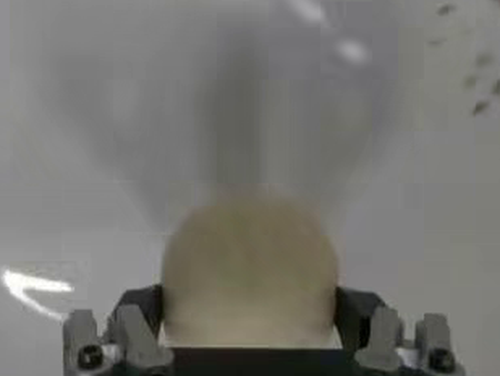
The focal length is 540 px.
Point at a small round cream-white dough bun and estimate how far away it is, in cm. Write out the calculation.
Position in the image: (251, 264)
Opposite edges: (162, 272), (337, 272)
Apparent size = 337 - 162 = 175 px
True size ≈ 7.4 cm
Depth = focal length * true size / apparent size = 540 * 7.4 / 175 = 22.8 cm
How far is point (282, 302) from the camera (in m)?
0.218
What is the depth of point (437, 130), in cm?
33.1
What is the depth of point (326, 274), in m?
0.226
